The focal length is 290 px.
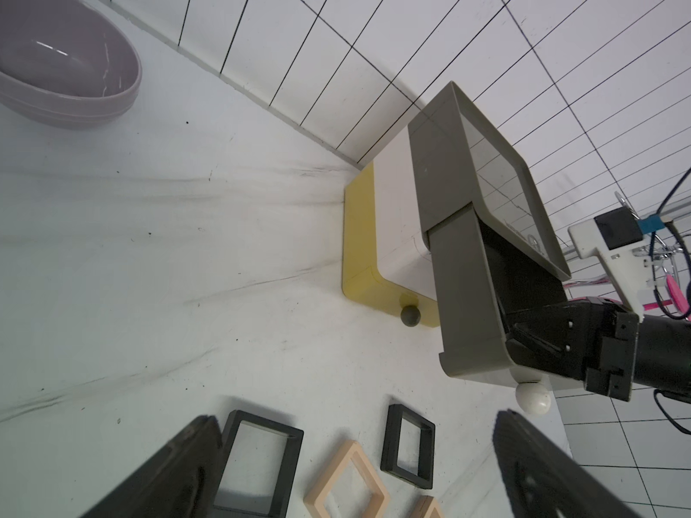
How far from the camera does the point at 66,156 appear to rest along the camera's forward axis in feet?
0.837

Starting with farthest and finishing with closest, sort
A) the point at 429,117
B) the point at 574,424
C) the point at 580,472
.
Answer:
1. the point at 574,424
2. the point at 429,117
3. the point at 580,472

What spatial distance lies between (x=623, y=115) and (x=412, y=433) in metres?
0.595

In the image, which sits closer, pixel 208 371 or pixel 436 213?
pixel 208 371

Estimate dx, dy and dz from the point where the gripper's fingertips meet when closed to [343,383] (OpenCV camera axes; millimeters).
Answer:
(-2, 89, 254)

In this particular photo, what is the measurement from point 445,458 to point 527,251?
0.300 meters

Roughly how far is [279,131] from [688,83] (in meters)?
0.632

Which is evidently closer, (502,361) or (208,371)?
(502,361)

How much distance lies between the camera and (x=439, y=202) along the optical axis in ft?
0.973

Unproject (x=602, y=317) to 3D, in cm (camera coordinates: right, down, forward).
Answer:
(21.5, 4.6, 24.1)

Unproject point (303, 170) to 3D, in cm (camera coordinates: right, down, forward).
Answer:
(-6.4, -12.8, 44.9)

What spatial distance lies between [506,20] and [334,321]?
0.440m

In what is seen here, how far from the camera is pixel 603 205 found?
0.652m

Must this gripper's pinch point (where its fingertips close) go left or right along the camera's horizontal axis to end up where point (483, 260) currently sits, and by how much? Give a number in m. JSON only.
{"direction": "right", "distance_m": 0.115}

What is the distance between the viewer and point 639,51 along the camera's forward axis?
412 millimetres

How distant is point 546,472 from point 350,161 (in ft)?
1.789

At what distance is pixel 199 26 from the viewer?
0.395 metres

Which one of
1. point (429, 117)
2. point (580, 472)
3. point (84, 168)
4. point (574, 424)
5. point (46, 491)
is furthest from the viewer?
point (574, 424)

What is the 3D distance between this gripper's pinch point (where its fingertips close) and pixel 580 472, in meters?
0.061

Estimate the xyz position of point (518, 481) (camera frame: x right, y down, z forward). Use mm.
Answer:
(48, 58, 80)

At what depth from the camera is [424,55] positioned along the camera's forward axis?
42.3cm

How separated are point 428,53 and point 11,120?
18.32 inches

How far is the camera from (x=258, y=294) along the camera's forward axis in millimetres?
321

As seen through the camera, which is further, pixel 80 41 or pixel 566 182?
pixel 566 182

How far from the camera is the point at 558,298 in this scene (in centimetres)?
34.5

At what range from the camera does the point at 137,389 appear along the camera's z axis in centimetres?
22.5

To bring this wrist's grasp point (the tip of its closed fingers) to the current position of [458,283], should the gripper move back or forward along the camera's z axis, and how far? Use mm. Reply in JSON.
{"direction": "forward", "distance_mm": 161}
